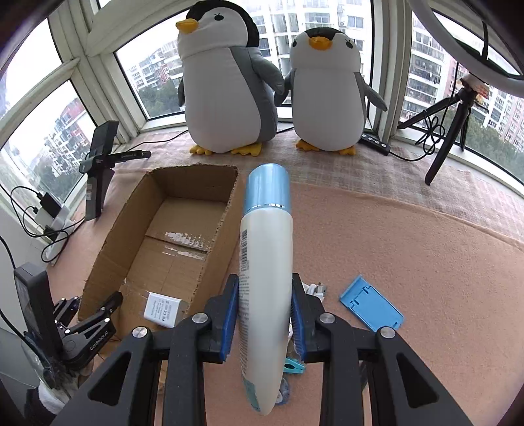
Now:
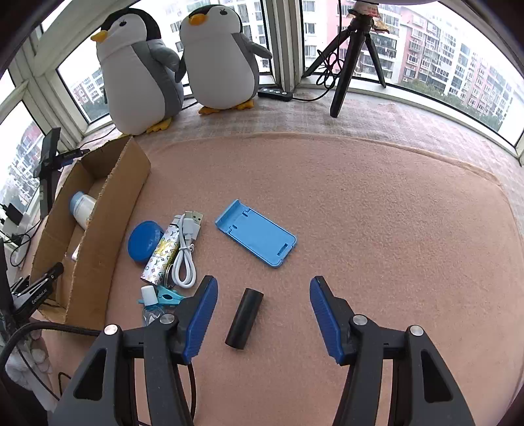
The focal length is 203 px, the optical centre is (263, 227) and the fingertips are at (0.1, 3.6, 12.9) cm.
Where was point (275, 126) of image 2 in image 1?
[381, 187]
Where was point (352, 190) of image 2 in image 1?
[443, 272]
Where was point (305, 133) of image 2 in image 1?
[408, 203]
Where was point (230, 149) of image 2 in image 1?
[344, 209]
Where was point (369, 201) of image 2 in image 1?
[452, 284]
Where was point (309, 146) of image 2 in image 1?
[413, 220]
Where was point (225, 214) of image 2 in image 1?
[349, 289]
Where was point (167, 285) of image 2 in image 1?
[288, 355]
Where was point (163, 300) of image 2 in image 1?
[285, 369]
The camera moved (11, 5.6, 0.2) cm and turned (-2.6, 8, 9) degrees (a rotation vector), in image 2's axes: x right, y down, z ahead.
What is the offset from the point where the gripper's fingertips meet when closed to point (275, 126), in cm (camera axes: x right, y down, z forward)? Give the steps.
Same point in image 1: (381, 187)
Lens distortion: too large to triangulate
Depth by eye ≈ 28.0 cm
Right of the camera ≈ 1.9 cm
Down from the camera ≈ -15.3 cm
Offset = (right, down, depth) − fingertips = (1.9, -15.3, 28.0) − (0.1, 3.6, 12.9) = (1.8, -18.9, 15.1) cm
Between the fingers? no
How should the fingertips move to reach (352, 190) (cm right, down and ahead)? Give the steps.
Same point in image 1: (443, 272)
Lens distortion: too large to triangulate
Depth by eye ≈ 21.0 cm
Right of the camera ≈ 10.1 cm
Down from the camera ≈ -4.2 cm
Offset = (right, down, depth) − fingertips = (10.1, -4.2, 21.0) − (0.1, 3.6, 12.9) = (10.0, -7.8, 8.1) cm
Between the fingers? no
